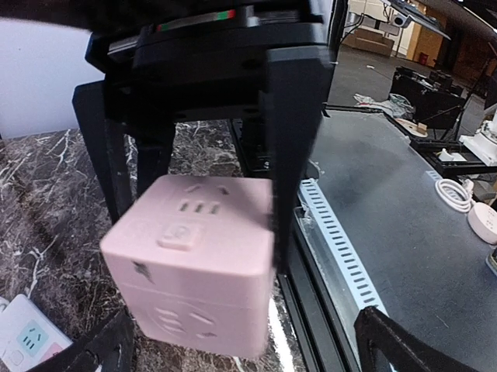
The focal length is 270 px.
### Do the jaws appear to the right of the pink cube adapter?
yes

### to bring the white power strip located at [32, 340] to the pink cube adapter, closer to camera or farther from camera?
closer

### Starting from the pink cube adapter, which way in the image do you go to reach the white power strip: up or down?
down

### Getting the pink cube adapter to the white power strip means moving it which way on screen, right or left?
left

